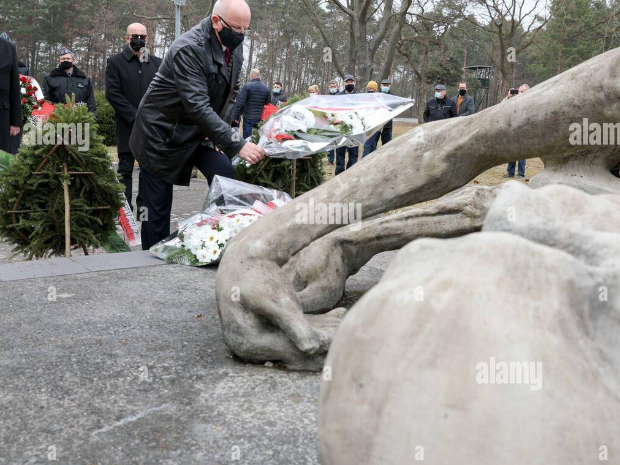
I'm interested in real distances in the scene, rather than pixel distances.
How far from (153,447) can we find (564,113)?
4.80 ft

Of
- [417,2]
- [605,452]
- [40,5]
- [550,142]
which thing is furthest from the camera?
[40,5]

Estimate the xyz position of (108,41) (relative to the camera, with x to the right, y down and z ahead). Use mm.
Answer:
(-10189, -9649, 36330)

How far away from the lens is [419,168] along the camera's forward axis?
7.11 ft

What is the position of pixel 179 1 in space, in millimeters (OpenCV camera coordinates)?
(-2441, -4335, 13438)

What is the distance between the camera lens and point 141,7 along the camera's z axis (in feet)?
95.5

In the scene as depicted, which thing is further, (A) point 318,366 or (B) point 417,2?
(B) point 417,2

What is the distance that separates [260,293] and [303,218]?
0.28 m

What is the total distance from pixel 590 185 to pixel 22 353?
2044 mm

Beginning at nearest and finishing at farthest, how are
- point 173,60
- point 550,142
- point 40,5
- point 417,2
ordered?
point 550,142, point 173,60, point 417,2, point 40,5

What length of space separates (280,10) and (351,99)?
1373 inches

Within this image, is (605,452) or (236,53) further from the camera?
(236,53)

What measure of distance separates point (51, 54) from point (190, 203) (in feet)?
113

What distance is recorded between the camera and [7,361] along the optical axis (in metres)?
2.47

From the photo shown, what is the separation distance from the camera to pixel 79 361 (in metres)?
2.49

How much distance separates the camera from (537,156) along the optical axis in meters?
2.12

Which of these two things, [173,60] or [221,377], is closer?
[221,377]

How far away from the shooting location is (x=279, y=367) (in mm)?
2446

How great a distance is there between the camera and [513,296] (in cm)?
105

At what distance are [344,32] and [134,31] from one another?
30.8 meters

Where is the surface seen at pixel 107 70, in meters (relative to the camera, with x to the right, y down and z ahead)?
(-1.95, -1.57, 6.91)

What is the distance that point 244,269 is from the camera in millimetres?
2241

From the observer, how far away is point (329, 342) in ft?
7.65
